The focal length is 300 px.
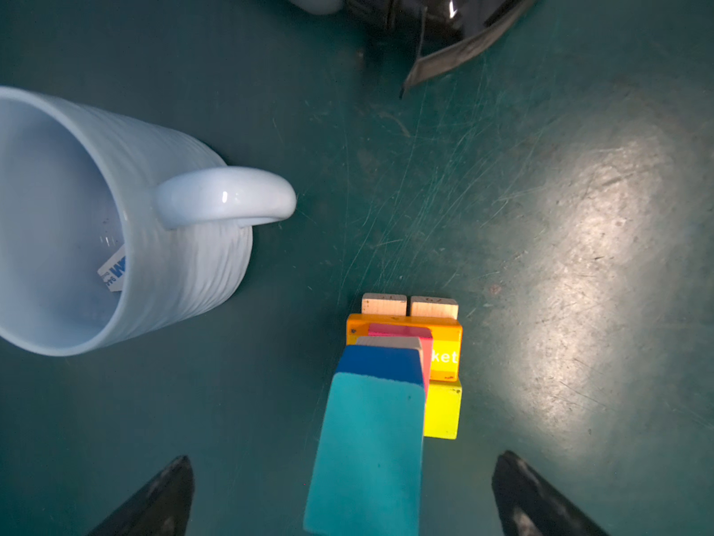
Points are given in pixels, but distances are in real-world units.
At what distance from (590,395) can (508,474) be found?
0.132m

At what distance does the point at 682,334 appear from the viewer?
0.165m

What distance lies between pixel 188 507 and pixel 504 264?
0.172m

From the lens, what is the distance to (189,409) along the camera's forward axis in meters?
0.207

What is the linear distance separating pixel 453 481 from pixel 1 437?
1.237 ft

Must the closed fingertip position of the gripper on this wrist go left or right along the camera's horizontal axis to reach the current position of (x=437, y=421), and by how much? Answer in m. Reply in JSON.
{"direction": "right", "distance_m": 0.048}

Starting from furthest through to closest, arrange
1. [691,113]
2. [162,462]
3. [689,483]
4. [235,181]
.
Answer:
[162,462]
[689,483]
[691,113]
[235,181]

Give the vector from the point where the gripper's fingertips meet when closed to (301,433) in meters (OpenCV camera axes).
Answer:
(-0.034, 0.049, 0.111)

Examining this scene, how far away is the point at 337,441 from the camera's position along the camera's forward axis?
88 mm

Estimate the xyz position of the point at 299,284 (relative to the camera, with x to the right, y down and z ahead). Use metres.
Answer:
(-0.036, 0.011, 0.185)

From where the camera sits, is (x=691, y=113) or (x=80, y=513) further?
(x=80, y=513)

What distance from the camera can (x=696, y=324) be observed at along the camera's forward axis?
0.536 feet

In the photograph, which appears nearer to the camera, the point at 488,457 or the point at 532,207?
the point at 532,207

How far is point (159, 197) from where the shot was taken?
104 mm

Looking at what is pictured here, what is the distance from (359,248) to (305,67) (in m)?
0.094

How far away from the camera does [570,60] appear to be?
155mm

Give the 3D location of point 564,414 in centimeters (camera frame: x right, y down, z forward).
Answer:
(12.3, 8.1, 17.7)

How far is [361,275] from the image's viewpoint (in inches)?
7.08

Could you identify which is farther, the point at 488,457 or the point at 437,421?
the point at 488,457

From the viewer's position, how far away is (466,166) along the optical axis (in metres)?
0.166

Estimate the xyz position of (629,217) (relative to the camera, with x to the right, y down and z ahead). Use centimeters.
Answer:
(13.6, -2.3, 16.1)

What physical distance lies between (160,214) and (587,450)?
0.251m

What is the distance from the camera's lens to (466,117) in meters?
0.163

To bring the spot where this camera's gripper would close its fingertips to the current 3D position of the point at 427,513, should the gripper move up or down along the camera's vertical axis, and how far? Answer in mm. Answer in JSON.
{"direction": "down", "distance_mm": 99}

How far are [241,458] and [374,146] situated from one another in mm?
218

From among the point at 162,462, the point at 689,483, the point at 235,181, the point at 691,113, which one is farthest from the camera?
the point at 162,462

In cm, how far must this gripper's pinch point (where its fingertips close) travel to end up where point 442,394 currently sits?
8.2
